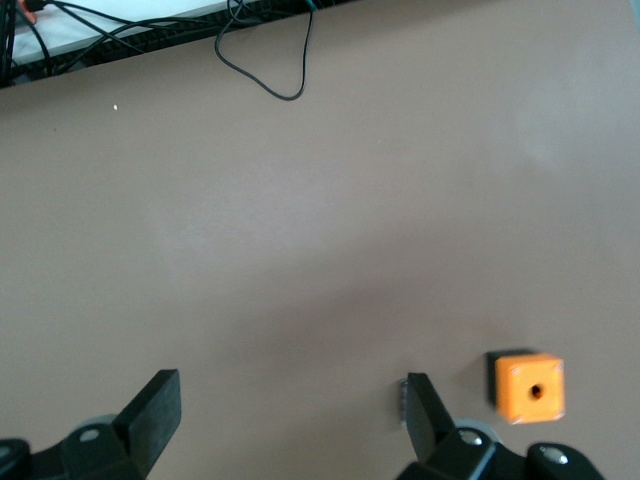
**Under 30 cm from the camera, the orange box at (529, 387)? Answer yes or no.**
No

**depth from camera for the surface at (621, 296)
Answer in centimeters. Reply in plain English.**
The distance between the lens and the surface at (621, 296) is 59.0 cm.

**What's the distance between the surface at (121, 370) and the orange box at (529, 387) (centimeters)? Reply in plain English.**
The real-world distance between the surface at (121, 370) and the orange box at (529, 387) is approximately 53.8 cm.

**How much distance separates the camera from the surface at (444, 89) (centimeters)? Reply in plain English.**
Seen from the camera, the surface at (444, 89) lies at a depth of 55.2 cm.

**Camera distance of the surface at (218, 51) (centimeters)? Reply in plain English.**
The camera is separated from the surface at (218, 51) by 51.3 cm.

**Give the depth of the surface at (618, 132) relative to the camera. Answer in centimeters. Reply in plain English.**
Looking through the camera, the surface at (618, 132) is about 58.6 cm away.

**Report the depth value at the surface at (516, 190). Answer in centimeters. Reply in plain English.**
The depth of the surface at (516, 190) is 56.7 cm.

